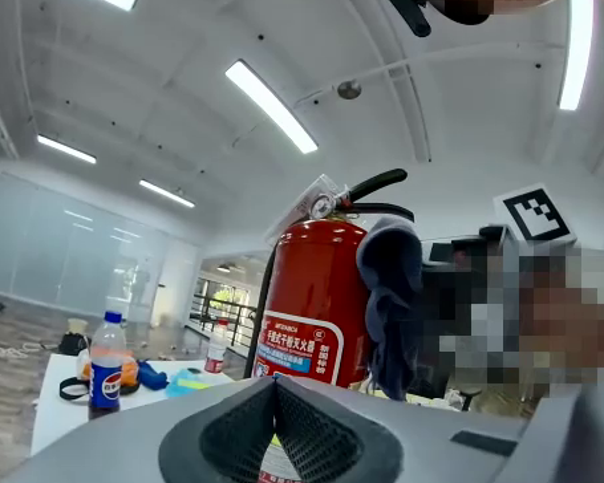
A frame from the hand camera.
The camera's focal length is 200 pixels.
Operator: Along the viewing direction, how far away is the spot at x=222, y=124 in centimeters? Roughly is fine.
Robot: The camera is 304 centimetres from the spot at x=222, y=124.
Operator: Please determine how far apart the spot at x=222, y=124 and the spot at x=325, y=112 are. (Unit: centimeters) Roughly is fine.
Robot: Looks like 167 centimetres.
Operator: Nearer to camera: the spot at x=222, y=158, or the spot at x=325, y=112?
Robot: The spot at x=325, y=112 sits closer.
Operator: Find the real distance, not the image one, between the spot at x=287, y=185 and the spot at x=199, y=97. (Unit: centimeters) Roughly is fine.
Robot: approx 224 centimetres
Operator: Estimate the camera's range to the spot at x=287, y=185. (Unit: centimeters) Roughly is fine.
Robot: I'd say 415 centimetres.
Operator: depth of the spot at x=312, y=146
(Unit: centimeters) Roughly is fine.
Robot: 224 centimetres or so.
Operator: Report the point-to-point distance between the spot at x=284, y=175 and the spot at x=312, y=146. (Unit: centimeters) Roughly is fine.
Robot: Roughly 196 centimetres.
